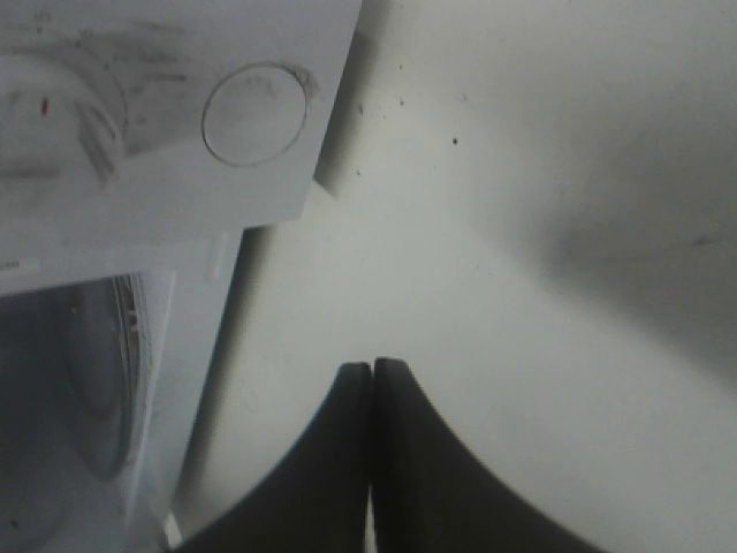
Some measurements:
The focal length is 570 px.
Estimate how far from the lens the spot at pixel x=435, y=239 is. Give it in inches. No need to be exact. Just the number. 8
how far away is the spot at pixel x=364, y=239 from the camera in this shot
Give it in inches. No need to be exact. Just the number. 9
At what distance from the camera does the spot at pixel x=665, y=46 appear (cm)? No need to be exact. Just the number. 13
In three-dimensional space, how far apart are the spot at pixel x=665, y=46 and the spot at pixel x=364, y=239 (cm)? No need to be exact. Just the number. 12
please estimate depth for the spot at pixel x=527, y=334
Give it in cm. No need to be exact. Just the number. 17
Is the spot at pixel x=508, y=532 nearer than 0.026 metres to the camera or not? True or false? false
